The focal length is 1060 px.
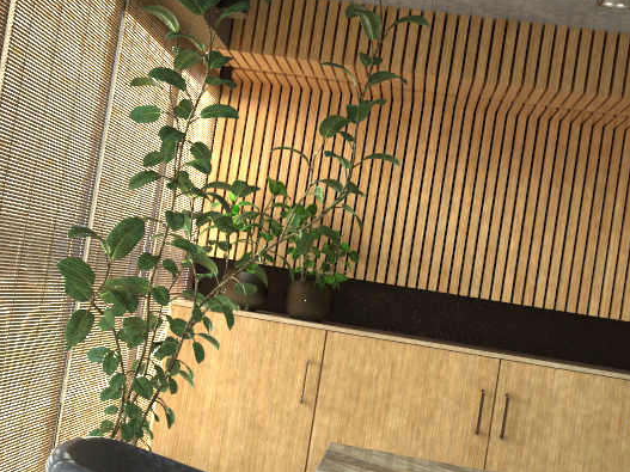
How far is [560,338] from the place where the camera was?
328 inches

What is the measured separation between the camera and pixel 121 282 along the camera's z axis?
205 inches

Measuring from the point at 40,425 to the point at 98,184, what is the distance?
4.32ft

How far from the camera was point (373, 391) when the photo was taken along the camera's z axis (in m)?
7.64

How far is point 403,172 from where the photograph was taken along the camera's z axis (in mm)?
8511

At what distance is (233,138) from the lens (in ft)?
28.4

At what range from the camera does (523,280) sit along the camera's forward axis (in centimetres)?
818

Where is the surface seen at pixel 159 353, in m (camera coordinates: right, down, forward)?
(-0.95, 0.72, 6.44)

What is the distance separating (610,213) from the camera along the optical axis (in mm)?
8156

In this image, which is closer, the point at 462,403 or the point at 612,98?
the point at 612,98

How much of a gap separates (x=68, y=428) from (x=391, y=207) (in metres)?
3.43

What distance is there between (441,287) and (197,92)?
239cm

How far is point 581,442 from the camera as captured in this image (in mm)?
7490

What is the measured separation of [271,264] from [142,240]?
5.02ft

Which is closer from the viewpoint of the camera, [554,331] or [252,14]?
[252,14]

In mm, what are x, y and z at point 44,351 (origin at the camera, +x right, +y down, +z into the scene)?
(-1433, 616, 5543)

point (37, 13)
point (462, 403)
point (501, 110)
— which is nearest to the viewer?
point (37, 13)

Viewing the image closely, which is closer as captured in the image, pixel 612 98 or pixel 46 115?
pixel 46 115

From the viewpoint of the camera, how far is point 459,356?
24.9 feet

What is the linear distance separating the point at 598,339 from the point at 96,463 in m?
5.59

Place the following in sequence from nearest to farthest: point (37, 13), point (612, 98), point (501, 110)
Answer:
point (37, 13) < point (612, 98) < point (501, 110)

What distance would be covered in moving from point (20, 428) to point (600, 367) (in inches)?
181

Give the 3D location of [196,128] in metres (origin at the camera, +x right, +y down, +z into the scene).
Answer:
(-0.88, -0.80, 7.82)
